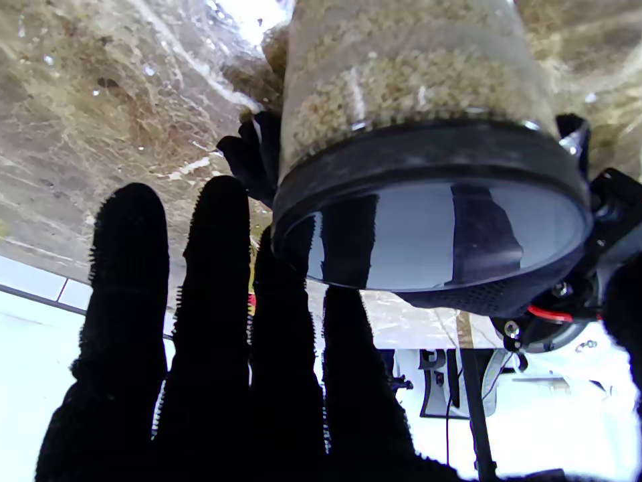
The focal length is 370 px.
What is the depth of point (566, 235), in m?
0.100
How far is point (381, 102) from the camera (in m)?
0.095
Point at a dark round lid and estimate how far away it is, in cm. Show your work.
Pixel: (440, 206)
Endpoints: (275, 222), (586, 191)
Span in pixels = sqrt((586 - 275)^2 + (222 - 191)^2) = 313 px
Real span ≈ 7.8 cm
Distance from the camera = focal length * real span / span in pixels = 370 * 7.8 / 313 = 9.2 cm
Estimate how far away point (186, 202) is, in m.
0.285
